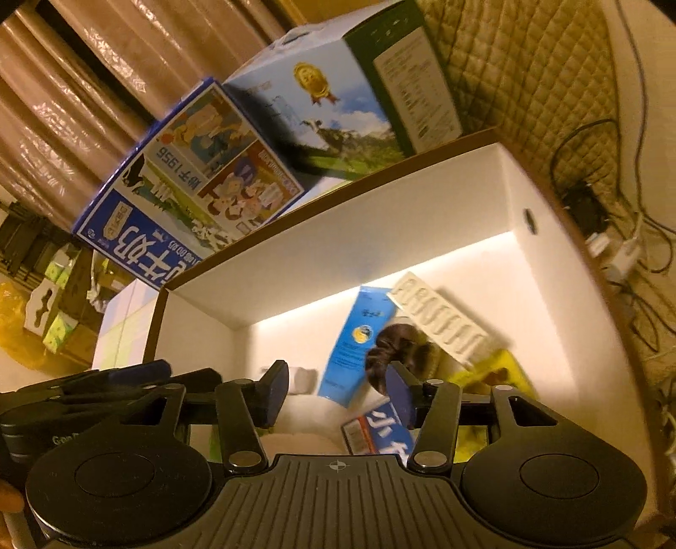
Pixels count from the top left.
* **the tube at (355, 342) vs the yellow packet at (507, 372) nearer camera:** the yellow packet
* **viewer distance to the blue-and-white packet at (376, 431):** 20.9 cm
* **the scrunchie at (397, 351) vs the spot at pixel (463, 350) closest:** the spot at pixel (463, 350)
